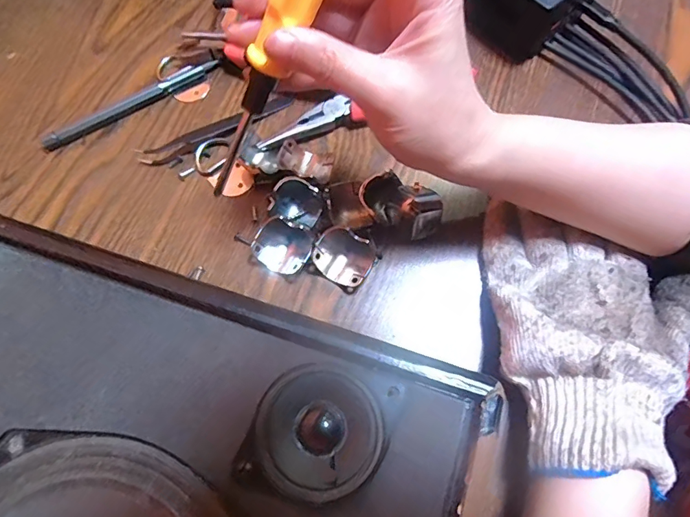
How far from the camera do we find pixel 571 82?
33.3 centimetres

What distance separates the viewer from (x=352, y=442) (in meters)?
0.176

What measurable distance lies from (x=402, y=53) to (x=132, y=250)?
21.0cm

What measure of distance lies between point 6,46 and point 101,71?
0.271 ft

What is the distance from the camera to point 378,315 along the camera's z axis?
28.2cm

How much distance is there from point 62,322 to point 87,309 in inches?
0.44

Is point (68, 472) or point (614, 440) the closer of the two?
point (68, 472)

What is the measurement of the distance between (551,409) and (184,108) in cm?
30.8

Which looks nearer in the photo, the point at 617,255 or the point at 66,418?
the point at 66,418

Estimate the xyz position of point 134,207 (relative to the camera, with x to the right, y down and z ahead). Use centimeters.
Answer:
(-14.3, -3.4, 30.1)

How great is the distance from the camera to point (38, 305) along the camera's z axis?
19.1cm

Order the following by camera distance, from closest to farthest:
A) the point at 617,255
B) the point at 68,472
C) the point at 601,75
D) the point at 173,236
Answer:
the point at 68,472 → the point at 617,255 → the point at 173,236 → the point at 601,75

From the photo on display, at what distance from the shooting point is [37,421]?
17.4 cm

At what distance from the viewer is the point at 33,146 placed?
31.7 centimetres

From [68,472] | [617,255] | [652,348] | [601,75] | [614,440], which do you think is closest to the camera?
[68,472]

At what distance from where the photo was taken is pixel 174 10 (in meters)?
0.354

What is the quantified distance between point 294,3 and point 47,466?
20.1cm

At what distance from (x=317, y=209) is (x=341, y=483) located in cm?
17.5

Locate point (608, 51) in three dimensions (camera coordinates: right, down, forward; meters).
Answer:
(0.194, -0.152, 0.326)

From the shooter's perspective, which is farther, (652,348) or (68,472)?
(652,348)

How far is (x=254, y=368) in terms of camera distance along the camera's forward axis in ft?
0.601

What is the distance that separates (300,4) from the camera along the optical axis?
17.2 cm

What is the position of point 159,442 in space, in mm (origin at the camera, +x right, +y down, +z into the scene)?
(-72, 72, 173)
